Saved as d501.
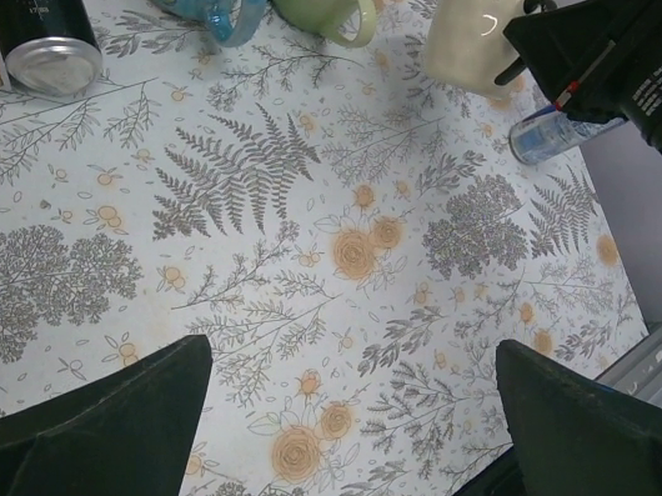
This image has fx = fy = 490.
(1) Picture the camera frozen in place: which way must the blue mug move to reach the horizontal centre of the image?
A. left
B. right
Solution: B. right
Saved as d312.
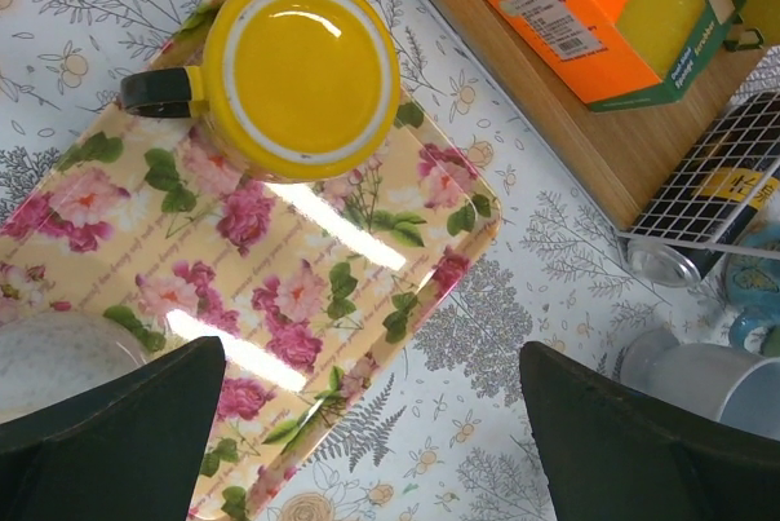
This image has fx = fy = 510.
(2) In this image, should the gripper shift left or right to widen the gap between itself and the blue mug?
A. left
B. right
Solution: A. left
